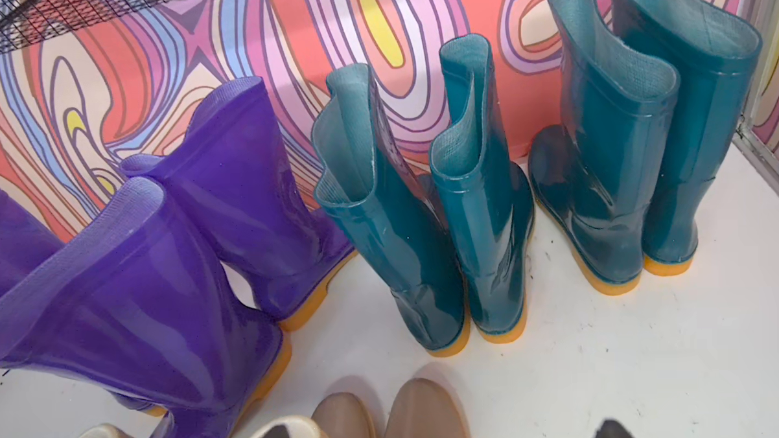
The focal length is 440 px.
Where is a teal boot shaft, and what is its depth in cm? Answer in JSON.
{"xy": [371, 194], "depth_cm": 28.5}
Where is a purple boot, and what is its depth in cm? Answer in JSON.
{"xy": [229, 178], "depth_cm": 42.1}
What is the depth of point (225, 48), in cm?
55.2
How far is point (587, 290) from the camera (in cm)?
50.2
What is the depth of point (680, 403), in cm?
40.7
